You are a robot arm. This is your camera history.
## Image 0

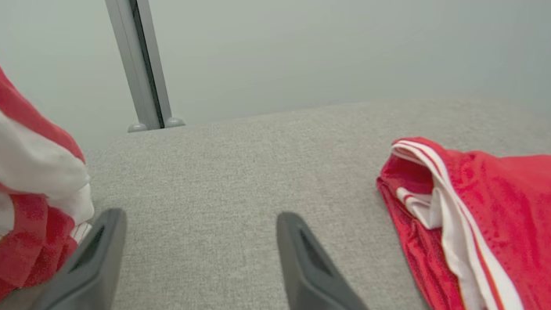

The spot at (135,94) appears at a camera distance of 67.3 cm.
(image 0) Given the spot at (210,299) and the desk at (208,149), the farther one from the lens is the desk at (208,149).
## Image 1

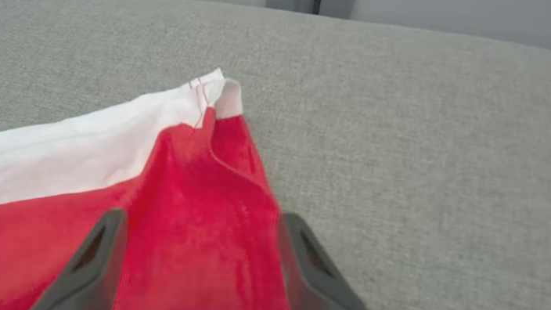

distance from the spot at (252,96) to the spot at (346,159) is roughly 5.5 cm
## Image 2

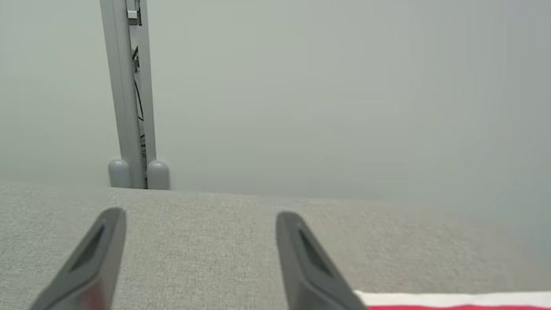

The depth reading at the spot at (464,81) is 60.8 cm.
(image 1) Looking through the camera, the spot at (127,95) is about 18.8 cm away.
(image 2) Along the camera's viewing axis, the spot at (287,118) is 62.8 cm out.
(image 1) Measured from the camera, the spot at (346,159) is 17.0 cm away.
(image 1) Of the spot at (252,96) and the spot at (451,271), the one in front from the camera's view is the spot at (451,271).
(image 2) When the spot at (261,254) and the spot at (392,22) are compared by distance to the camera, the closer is the spot at (261,254).
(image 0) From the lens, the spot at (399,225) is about 25.1 cm away.
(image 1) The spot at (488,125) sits 18.5 cm from the camera.
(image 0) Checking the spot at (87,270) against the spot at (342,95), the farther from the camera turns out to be the spot at (342,95).
